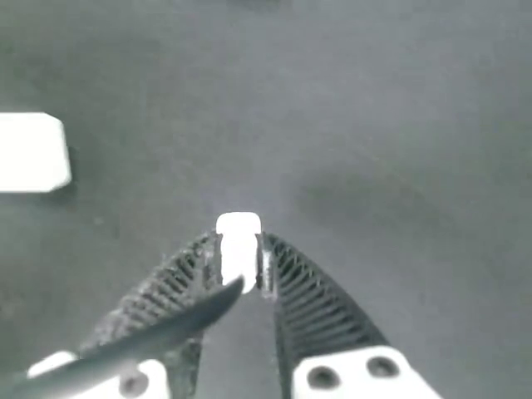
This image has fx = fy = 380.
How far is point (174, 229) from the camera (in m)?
0.18
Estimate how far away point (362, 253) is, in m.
0.19
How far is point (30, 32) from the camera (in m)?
0.16
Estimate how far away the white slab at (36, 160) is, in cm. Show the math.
True span ≈ 3.7 cm
Edges: (36, 112), (36, 193)
Apparent span = 193 - 112 = 81 px
Distance = focal length · true span / apparent span = 380 · 3.7 / 81 = 17.4 cm
